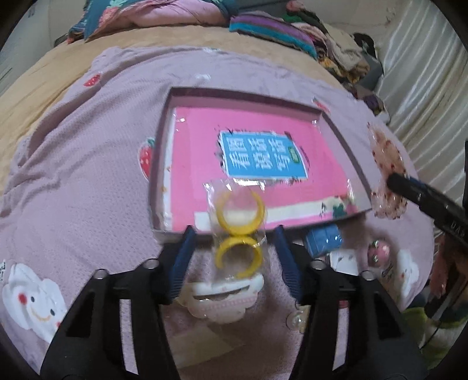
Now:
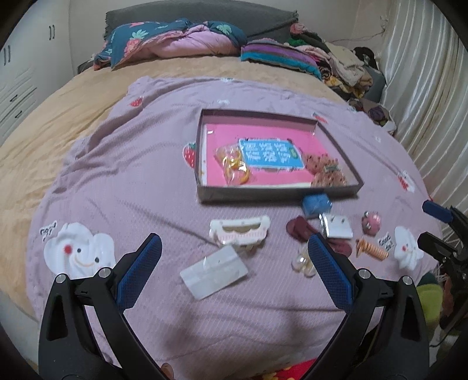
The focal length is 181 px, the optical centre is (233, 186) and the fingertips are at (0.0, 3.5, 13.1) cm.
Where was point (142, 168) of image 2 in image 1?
[85, 181]
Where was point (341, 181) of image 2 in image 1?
[352, 202]
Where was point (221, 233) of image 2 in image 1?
[192, 304]
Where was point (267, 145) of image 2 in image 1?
[260, 142]
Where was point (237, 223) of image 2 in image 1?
[215, 290]
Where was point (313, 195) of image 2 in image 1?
[321, 227]
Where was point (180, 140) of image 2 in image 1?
[137, 135]
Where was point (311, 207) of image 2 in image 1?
[319, 247]
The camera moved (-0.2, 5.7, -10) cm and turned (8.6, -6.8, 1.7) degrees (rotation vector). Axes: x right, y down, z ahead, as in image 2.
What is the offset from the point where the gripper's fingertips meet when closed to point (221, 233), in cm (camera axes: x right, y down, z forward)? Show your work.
Same point in image 1: (192, 304)
Lens distortion: too large to triangulate
Estimated depth ≈ 20.5 cm
Right of the camera = (x − centre x) × depth ÷ focal length = (221 − 233) × 20.5 ÷ 181 = -1.4 cm
Down from the camera = (y − centre y) × depth ÷ focal length = (233 − 186) × 20.5 ÷ 181 = 5.3 cm
From the fingertips = (right, down, depth) − fingertips = (-1.4, 5.3, 20.5) − (0.0, 3.5, 13.1) = (-1.4, 1.8, 7.4) cm
Between the fingers? no
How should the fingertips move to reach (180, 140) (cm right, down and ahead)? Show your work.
Same point in image 1: (137, 135)
Lens distortion: too large to triangulate
Estimated depth ≈ 33.2 cm
Right of the camera ≈ -10.3 cm
Down from the camera ≈ -8.9 cm
From the fingertips = (right, down, depth) − fingertips = (-10.3, -8.9, 33.2) − (0.0, 3.5, 13.1) = (-10.3, -12.4, 20.1) cm
Between the fingers? no
